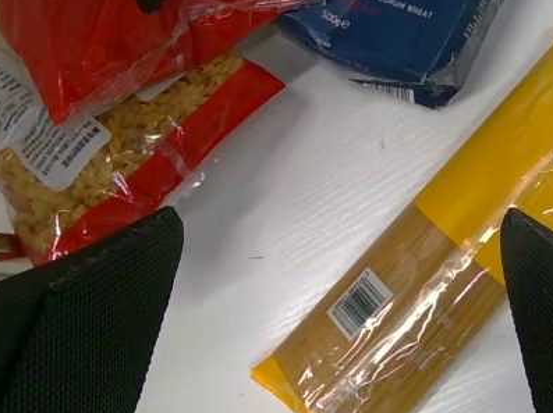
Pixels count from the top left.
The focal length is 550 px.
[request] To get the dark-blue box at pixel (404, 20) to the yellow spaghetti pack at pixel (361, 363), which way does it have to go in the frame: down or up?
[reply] down
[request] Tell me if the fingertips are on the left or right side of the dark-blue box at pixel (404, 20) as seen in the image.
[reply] left
